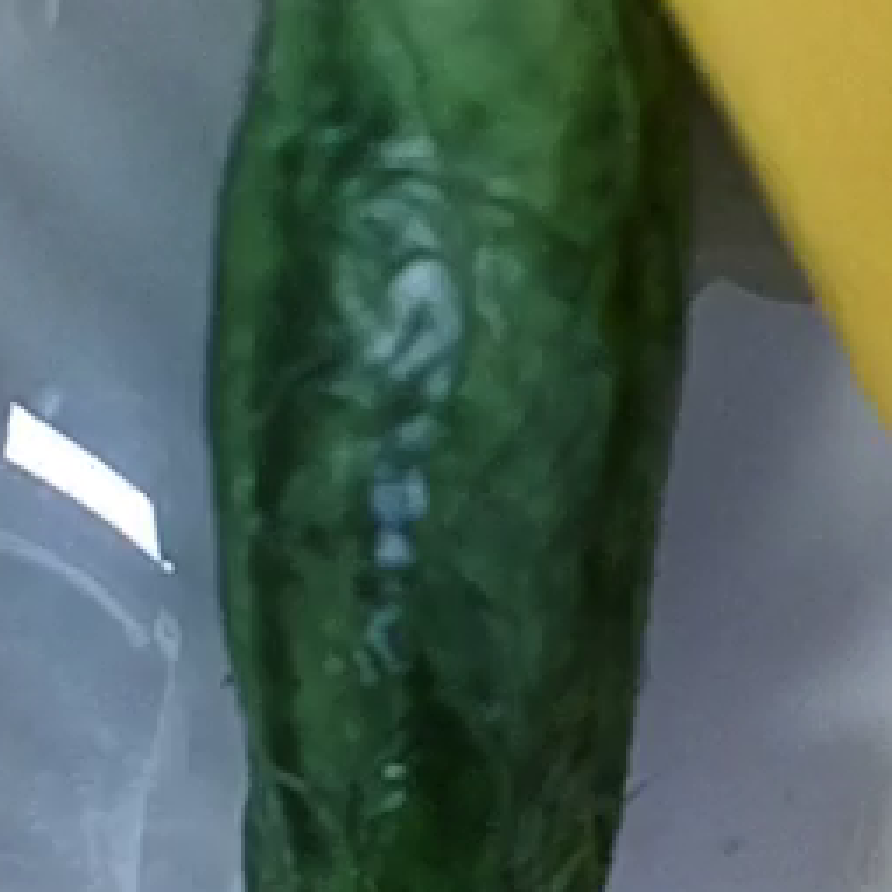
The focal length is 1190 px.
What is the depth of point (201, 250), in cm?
8.4
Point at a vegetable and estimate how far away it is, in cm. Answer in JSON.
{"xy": [456, 173], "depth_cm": 5.7}
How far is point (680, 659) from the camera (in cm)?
9.7
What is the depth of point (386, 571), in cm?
6.2
